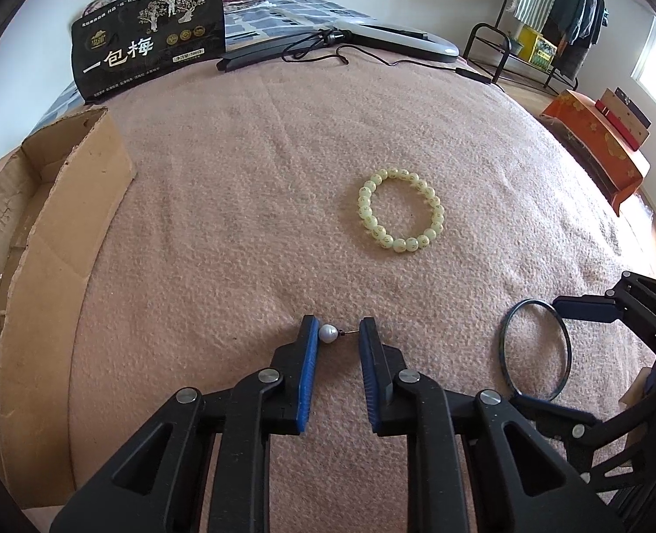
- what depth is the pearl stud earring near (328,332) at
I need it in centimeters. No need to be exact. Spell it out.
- twelve centimetres
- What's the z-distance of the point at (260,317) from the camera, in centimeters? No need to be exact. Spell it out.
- twelve centimetres
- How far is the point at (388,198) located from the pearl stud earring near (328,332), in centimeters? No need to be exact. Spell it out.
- ten centimetres
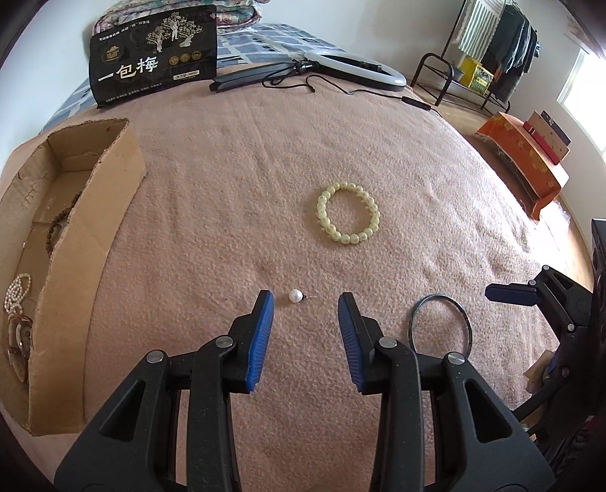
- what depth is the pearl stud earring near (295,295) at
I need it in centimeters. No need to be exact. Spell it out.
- fifteen centimetres
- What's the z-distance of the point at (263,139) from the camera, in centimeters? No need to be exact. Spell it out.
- twenty-four centimetres
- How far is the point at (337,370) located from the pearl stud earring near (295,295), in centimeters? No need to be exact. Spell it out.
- six centimetres
